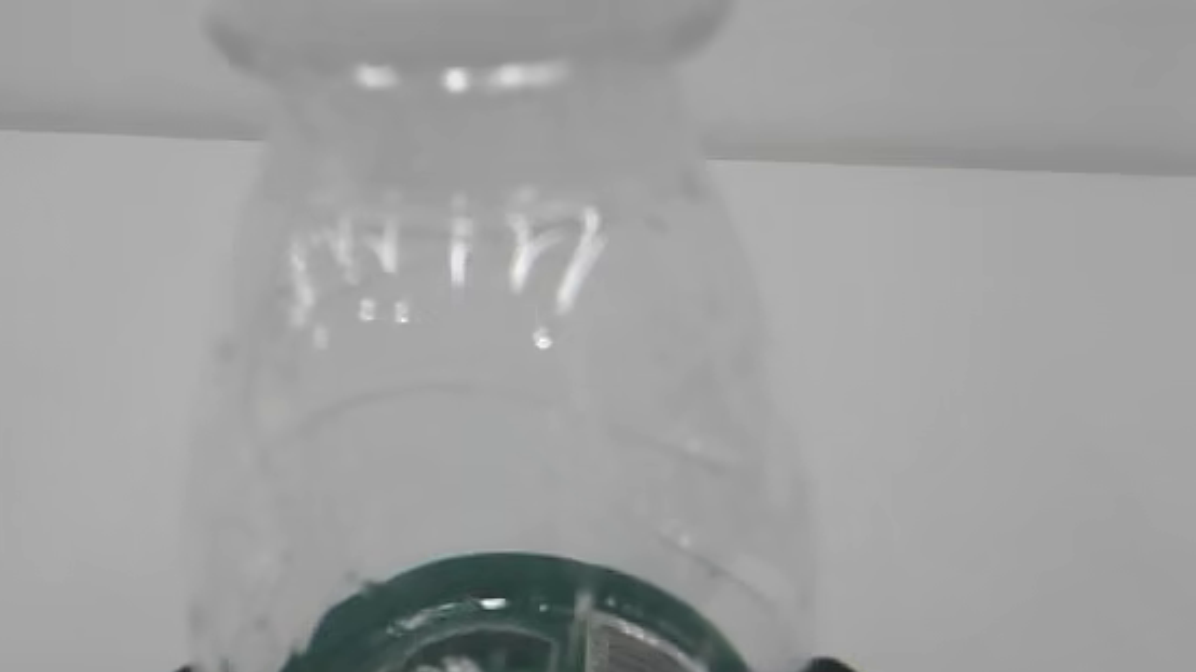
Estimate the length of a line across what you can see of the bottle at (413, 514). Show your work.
Physical span ≈ 15.5 cm
Opposite edges: (193, 514), (806, 514)
Span in the image = 806 - 193 = 613 px
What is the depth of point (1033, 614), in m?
0.23
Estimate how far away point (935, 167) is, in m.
0.44
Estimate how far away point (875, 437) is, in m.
0.28
